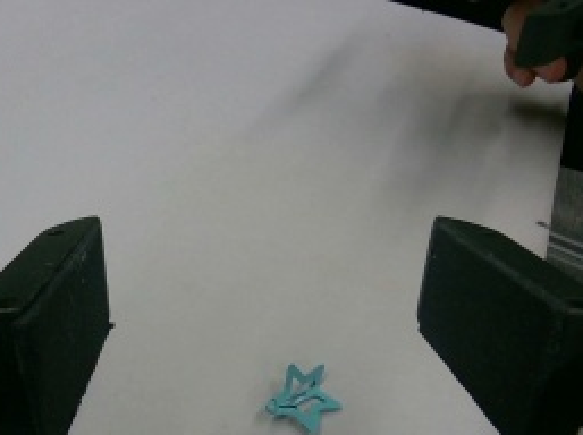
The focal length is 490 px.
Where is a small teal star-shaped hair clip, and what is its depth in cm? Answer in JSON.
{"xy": [300, 402], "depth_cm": 18.3}
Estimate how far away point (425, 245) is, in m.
0.241
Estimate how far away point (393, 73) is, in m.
0.350
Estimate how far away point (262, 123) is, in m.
0.302
